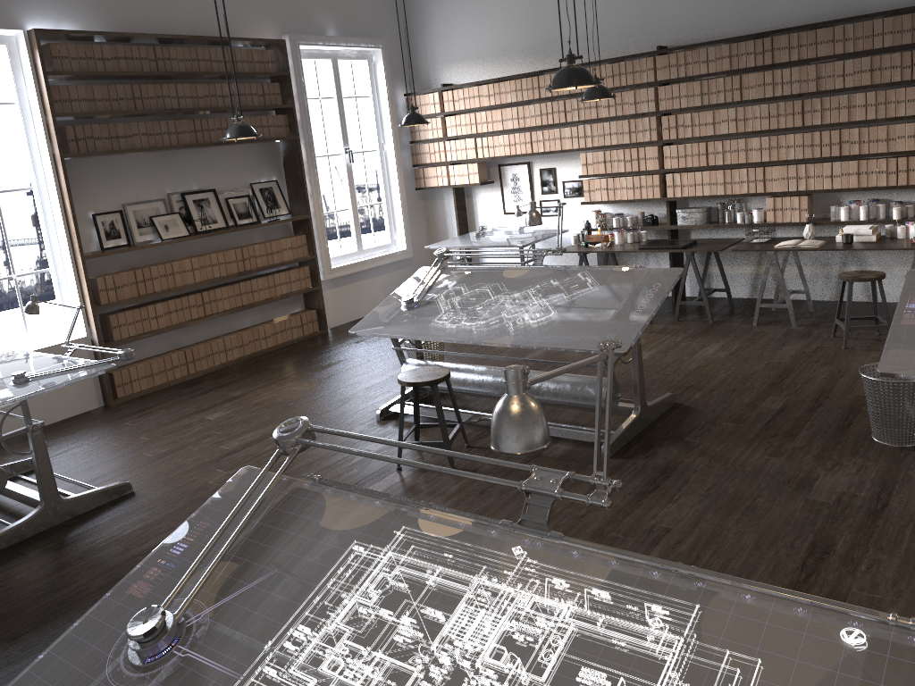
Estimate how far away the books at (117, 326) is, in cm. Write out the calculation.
Edges: (116, 313), (120, 339)
True size ≈ 22.5 cm
Size in pixels = sqrt((120 - 116)^2 + (339 - 313)^2) = 26 px
Focal length ≈ 790 px
Depth = focal length * true size / size in pixels = 790 * 22.5 / 26 = 683.7 cm
